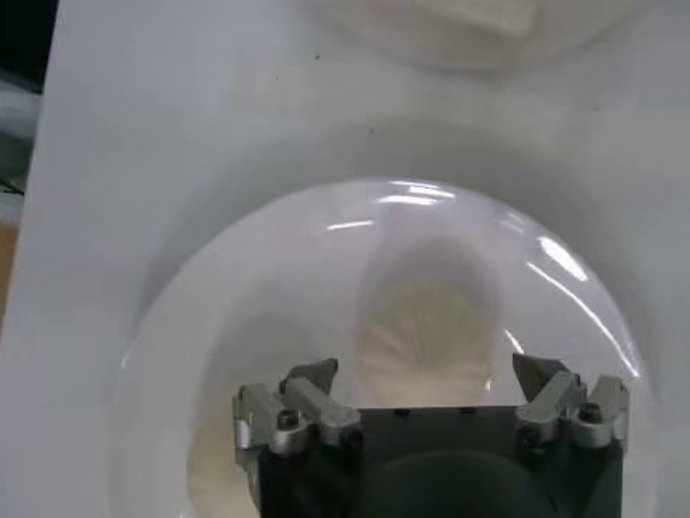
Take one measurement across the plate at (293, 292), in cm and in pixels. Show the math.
Physical size: about 29.3 cm
Edges: (129, 348), (635, 347)
Size in the image = sqrt((635 - 129)^2 + (348 - 347)^2) = 506 px
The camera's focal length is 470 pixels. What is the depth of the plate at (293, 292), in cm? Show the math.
Depth = focal length * physical size / size in the image = 470 * 29.3 / 506 = 27.2 cm
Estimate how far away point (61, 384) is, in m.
0.280
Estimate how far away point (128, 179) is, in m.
0.289
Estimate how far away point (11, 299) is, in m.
0.281
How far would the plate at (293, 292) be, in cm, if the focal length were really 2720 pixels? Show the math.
Depth = focal length * physical size / size in the image = 2720 * 29.3 / 506 = 157.5 cm
